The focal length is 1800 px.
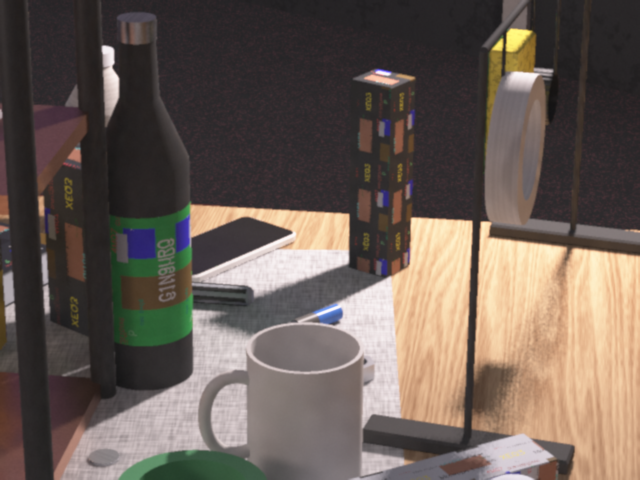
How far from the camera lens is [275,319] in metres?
1.592

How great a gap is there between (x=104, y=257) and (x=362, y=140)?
33.3 centimetres

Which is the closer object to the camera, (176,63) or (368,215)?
(368,215)

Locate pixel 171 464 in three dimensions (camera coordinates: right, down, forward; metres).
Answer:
(-0.104, 0.157, 1.259)

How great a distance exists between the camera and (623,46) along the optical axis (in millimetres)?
4909

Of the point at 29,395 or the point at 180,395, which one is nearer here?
the point at 29,395

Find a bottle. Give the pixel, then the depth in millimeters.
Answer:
[148, 222], 1408 millimeters

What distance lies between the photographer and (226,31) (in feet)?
17.972

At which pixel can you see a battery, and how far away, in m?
(322, 316), 1.570 m

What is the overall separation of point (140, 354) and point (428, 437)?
248 mm

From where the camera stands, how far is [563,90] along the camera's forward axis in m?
4.954

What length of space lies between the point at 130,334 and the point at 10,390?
104mm

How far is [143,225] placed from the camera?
1408 mm

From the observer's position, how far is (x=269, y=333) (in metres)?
1.327

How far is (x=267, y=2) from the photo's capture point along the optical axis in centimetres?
573.5

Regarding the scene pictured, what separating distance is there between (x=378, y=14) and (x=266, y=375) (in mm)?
4253

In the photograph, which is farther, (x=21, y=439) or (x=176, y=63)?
(x=176, y=63)

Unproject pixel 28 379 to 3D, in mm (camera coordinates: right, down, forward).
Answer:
(-199, 95, 1231)

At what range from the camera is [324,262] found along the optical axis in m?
1.712
